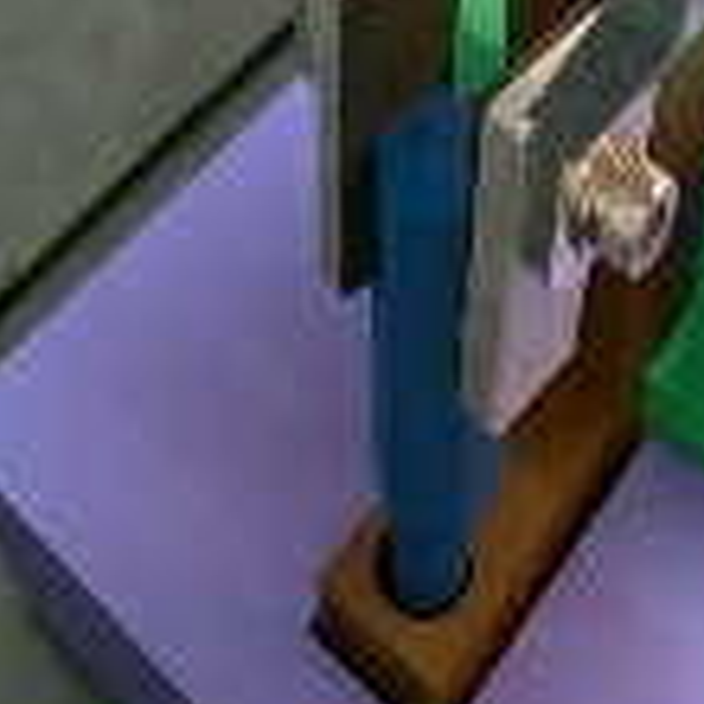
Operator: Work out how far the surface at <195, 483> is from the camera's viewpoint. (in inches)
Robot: ~8.7 in.
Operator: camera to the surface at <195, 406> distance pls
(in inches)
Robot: ~9.2 in.
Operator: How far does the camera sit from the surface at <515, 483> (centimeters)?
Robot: ~20.0 cm.
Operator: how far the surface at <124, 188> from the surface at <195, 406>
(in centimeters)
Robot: ~15.1 cm.
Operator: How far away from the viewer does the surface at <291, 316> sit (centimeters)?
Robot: ~24.6 cm.
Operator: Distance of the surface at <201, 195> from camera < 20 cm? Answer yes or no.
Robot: No.
